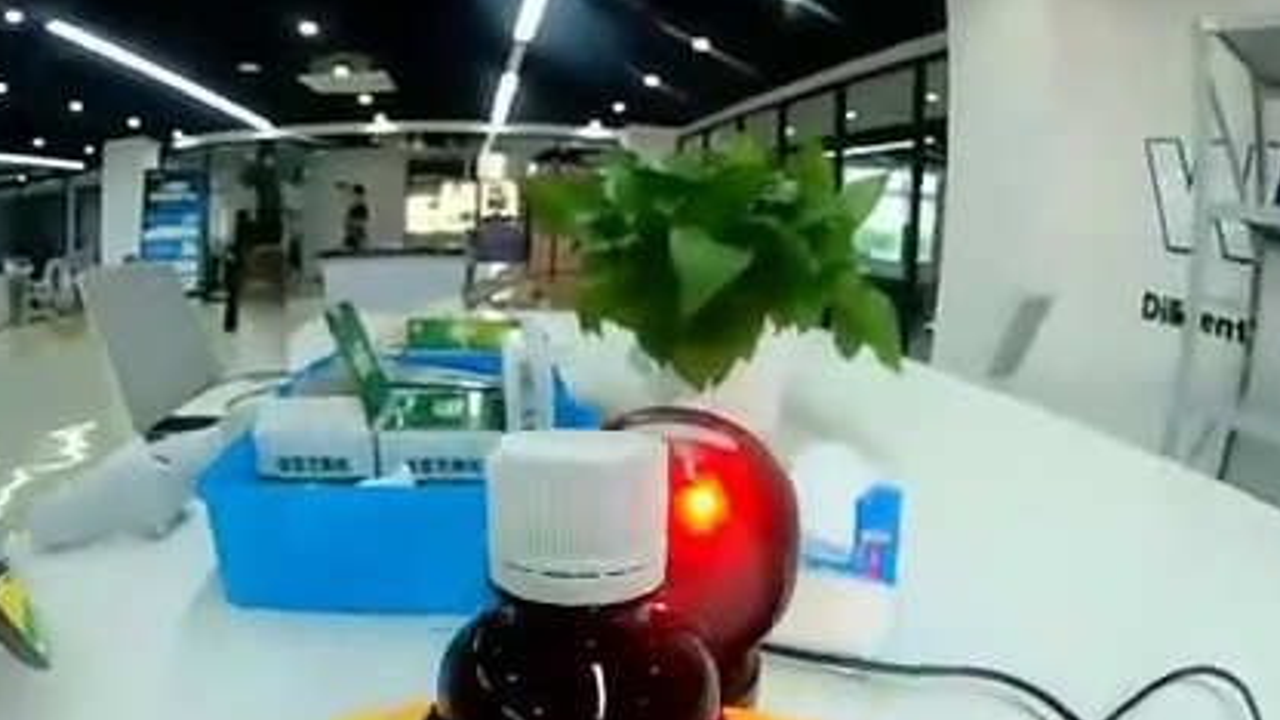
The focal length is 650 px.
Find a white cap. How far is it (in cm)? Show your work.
Pixel: (580, 506)
Endpoints: (490, 518), (666, 518)
Apparent size = 666 − 490 = 176 px
Actual size ≈ 2.6 cm
Distance = focal length × actual size ÷ apparent size = 650 × 2.6 ÷ 176 = 9.6 cm
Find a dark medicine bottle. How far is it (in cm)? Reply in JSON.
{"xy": [580, 687], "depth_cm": 8.9}
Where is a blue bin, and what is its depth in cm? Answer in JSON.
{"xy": [306, 549], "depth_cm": 30.3}
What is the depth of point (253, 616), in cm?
30.2
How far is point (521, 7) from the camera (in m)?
4.044
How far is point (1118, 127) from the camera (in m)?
1.791
